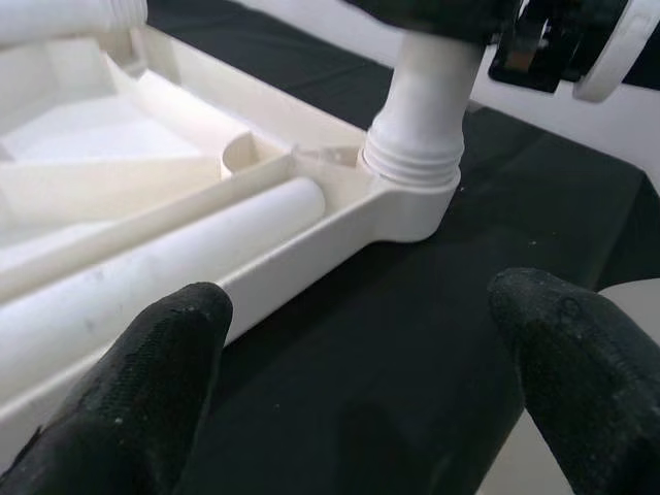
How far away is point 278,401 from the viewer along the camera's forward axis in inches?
6.73

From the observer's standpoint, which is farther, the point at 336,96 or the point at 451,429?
the point at 336,96

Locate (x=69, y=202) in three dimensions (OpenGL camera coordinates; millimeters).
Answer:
(-139, 23, -219)

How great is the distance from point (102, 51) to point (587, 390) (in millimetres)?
385

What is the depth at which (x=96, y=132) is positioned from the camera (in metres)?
0.29

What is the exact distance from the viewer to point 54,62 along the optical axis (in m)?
0.31

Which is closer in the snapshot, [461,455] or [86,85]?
[461,455]

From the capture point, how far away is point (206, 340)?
81 mm

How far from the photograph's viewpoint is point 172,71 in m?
0.37

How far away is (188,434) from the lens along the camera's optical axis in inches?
2.84

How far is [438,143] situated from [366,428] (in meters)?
0.14

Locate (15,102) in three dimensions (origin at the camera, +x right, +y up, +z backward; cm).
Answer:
(-22.5, 10.2, -29.5)

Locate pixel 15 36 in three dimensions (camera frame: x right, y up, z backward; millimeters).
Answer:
(-219, 145, -287)

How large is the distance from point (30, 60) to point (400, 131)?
0.27 m

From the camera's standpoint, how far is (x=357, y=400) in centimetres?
17.7

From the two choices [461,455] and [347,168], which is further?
[347,168]

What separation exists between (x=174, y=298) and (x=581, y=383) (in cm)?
7.7

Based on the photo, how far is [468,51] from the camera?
0.614ft

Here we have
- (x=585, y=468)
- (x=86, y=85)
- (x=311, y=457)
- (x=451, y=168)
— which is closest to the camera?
(x=585, y=468)

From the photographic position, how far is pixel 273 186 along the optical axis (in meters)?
0.23

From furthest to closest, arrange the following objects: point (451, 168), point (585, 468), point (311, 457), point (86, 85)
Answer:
point (86, 85) → point (451, 168) → point (311, 457) → point (585, 468)

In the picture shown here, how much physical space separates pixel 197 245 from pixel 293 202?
0.06 m

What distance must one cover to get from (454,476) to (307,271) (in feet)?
0.34
